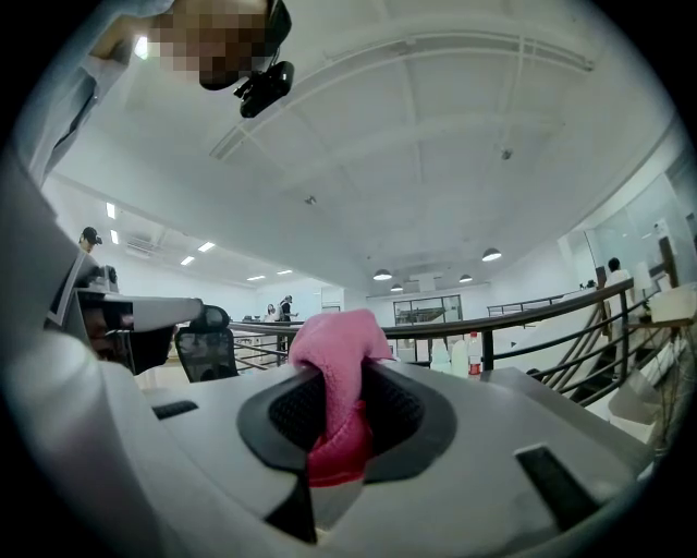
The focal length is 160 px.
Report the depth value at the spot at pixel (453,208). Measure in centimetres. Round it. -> Estimated at 349 centimetres.
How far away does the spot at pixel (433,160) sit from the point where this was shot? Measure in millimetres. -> The depth is 2385 millimetres.
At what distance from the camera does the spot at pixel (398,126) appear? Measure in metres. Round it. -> Depth: 1.86 metres.
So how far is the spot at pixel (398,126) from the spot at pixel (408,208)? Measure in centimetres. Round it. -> Somewhere around 200 centimetres.
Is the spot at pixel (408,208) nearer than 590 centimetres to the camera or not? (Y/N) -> Y
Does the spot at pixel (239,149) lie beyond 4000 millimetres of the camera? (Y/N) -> N
